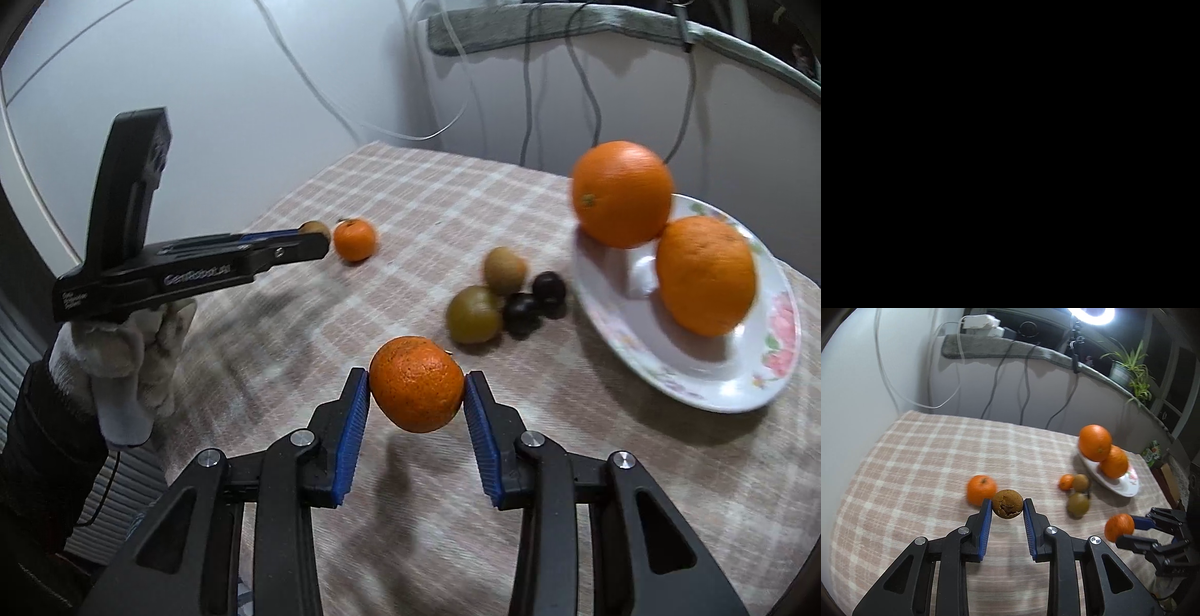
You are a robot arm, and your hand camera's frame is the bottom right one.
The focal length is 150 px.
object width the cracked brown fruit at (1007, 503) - 1 inch
